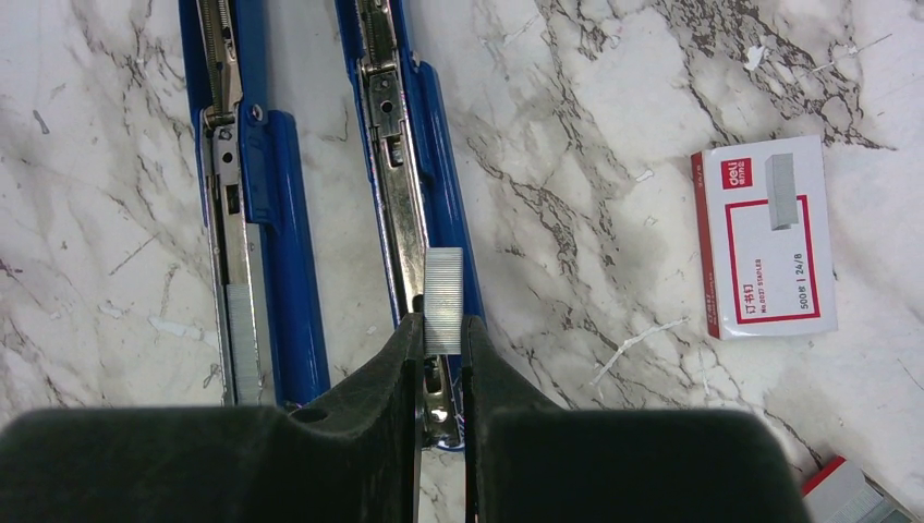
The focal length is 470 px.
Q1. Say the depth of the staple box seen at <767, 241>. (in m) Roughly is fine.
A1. It's 0.16 meters away.

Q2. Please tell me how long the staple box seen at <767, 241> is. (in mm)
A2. Around 67 millimeters, longest side.

